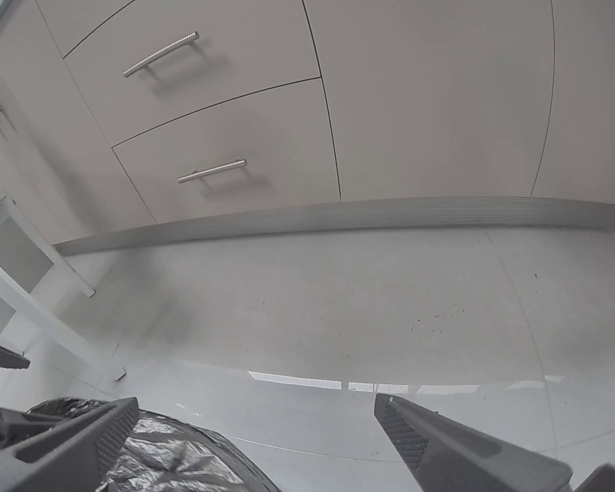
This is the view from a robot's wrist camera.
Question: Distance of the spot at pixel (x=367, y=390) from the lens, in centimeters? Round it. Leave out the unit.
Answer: 33

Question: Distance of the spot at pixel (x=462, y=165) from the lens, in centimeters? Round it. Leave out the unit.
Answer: 42

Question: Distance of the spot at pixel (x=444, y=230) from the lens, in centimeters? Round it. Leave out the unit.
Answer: 56

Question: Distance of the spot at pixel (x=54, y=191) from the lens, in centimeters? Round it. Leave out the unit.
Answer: 52

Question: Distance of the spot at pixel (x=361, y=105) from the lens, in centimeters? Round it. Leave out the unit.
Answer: 38

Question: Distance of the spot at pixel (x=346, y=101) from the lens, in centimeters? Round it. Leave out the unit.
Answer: 38

